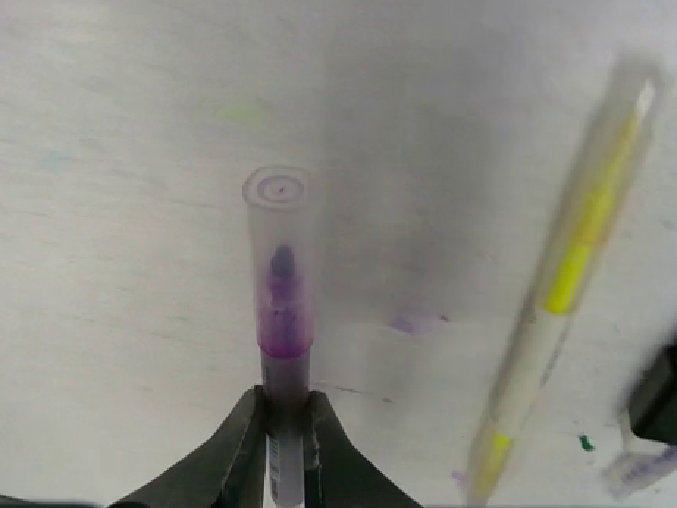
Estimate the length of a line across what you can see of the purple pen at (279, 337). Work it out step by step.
Real span ≈ 1.2 cm
Edge pixels: (257, 340), (312, 335)
Span in pixels = √((312 − 257)² + (340 − 335)²) = 55 px
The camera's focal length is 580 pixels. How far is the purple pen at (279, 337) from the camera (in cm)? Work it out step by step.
Depth = focal length × real span / span in pixels = 580 × 1.2 / 55 = 12.7 cm
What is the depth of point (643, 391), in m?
0.149
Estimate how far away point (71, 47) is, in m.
0.127
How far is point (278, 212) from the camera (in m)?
0.141
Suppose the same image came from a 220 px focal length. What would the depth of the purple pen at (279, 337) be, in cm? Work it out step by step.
Depth = focal length × real span / span in pixels = 220 × 1.2 / 55 = 4.8 cm
